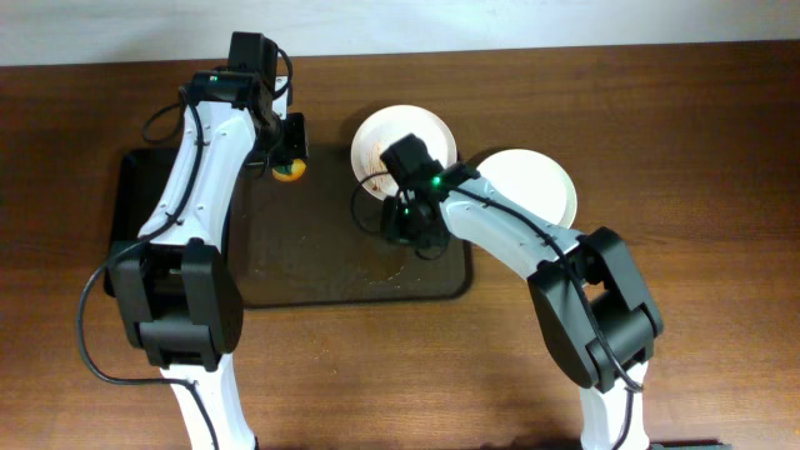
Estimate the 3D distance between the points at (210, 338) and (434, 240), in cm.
40.8
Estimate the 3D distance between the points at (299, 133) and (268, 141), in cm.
6.5
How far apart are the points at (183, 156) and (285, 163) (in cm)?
25.8
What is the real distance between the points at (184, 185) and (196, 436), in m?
0.279
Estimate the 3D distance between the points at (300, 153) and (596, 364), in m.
0.476
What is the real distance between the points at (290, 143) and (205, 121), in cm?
21.5
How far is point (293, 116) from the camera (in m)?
0.797
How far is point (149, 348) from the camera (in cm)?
53.2
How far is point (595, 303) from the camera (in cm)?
54.2
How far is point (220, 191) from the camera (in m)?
0.555
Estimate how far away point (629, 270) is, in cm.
51.3
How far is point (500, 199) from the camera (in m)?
0.618
